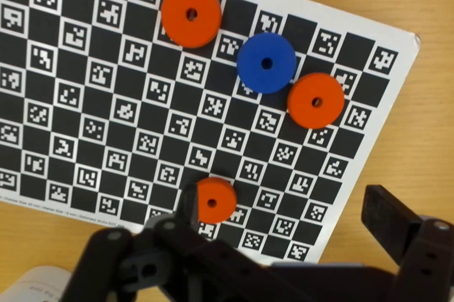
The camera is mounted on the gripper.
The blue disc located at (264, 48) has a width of 3.8 cm.
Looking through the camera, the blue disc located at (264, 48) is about 19.3 cm away.
